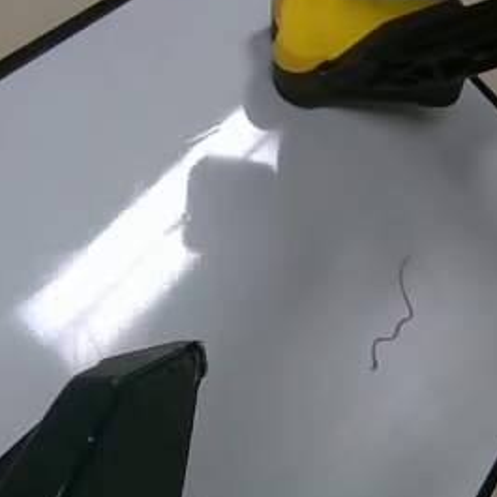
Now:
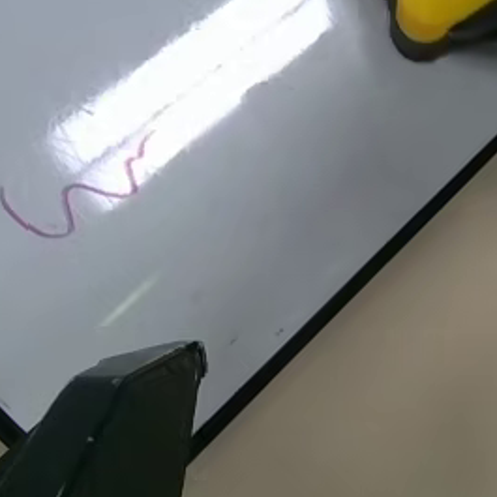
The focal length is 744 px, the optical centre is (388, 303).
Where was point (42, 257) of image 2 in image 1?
out of view
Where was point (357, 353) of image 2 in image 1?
out of view
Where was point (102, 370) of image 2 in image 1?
on the gripper
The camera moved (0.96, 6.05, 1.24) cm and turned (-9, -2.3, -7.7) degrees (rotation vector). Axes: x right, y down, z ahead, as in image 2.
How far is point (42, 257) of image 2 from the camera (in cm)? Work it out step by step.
Match in image 1: out of view, so can't triangulate
Depth ≈ 17.0 cm
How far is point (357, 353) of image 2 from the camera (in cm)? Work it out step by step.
Match in image 1: out of view, so can't triangulate
Depth ≈ 21.1 cm
